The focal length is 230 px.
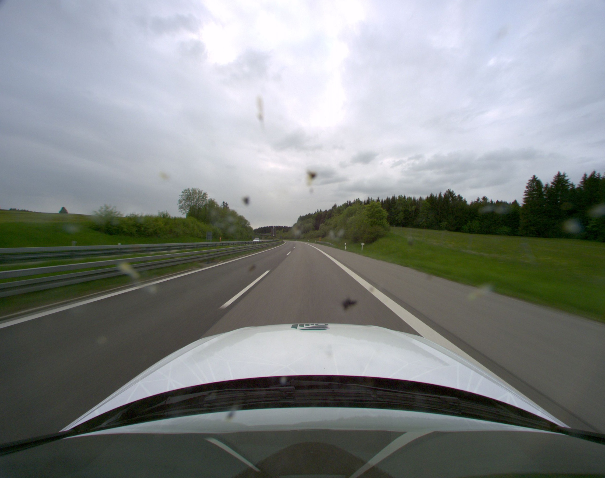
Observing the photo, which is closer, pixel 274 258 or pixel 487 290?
pixel 487 290

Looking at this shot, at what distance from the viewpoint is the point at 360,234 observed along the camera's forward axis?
38.8 meters

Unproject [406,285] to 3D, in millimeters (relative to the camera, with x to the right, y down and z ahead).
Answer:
(3173, 1489, 7174)

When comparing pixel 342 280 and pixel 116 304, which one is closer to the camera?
pixel 116 304

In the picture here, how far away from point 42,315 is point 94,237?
38.4 metres

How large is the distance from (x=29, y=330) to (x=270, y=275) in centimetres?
658

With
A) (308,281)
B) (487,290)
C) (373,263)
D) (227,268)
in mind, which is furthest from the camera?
(373,263)

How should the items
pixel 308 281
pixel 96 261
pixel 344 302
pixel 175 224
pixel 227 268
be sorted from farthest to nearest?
pixel 175 224 → pixel 227 268 → pixel 96 261 → pixel 308 281 → pixel 344 302

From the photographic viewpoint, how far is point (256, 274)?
32.7 ft

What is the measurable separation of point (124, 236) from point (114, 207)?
5120mm

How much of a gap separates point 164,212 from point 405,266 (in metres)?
63.4

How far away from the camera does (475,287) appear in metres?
6.58

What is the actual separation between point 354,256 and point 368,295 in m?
13.3

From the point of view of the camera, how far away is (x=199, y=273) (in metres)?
10.9

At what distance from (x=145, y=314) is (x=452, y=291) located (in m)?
7.56

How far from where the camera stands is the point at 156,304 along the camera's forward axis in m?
5.59

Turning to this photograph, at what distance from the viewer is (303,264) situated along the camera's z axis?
45.1 ft

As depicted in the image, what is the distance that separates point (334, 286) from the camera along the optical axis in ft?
23.5

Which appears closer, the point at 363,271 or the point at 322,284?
the point at 322,284

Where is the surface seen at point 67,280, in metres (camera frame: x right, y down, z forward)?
(-6.67, 1.17, 6.32)

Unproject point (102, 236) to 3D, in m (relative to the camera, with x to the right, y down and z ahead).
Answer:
(-31.76, -0.19, 35.25)

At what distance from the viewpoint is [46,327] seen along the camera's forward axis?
164 inches

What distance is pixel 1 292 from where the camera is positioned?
16.0ft
